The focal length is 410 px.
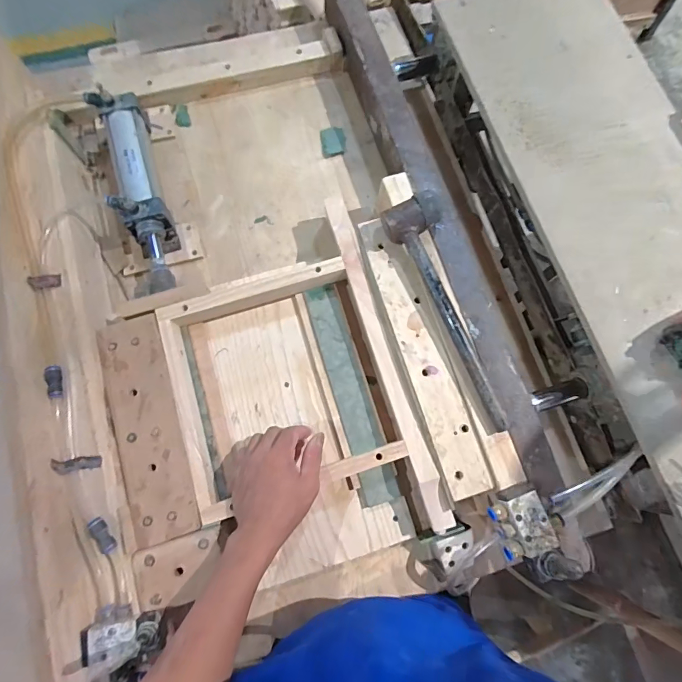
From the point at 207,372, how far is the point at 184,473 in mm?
145

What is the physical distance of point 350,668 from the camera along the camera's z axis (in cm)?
32.9

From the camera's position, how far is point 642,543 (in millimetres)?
1356

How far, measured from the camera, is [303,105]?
731 mm

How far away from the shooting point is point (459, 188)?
701 mm

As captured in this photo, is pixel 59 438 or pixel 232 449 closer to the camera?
pixel 59 438

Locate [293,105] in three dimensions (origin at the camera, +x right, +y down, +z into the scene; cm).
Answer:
(-8.4, -41.7, 73.2)

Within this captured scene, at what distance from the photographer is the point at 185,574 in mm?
475

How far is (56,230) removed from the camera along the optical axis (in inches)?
22.23

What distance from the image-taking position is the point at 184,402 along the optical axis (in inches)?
21.33

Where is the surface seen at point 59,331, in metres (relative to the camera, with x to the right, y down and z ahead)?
(-0.356, -0.012, 0.524)

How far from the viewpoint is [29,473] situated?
1.465ft

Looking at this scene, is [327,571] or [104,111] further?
[104,111]

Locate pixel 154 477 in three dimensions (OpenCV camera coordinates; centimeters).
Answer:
(-23.0, 16.8, 51.0)

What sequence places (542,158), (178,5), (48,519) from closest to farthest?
(48,519)
(542,158)
(178,5)

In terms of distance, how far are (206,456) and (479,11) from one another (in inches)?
29.84

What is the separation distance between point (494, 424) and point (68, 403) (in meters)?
0.528

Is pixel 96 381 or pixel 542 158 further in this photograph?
pixel 542 158

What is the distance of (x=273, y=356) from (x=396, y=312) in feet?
0.630

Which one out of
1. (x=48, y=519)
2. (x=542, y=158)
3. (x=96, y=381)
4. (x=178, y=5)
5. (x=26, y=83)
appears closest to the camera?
(x=48, y=519)

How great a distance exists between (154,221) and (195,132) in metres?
0.215

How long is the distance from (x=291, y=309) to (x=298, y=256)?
9.9 cm

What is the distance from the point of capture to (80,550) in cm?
46.6
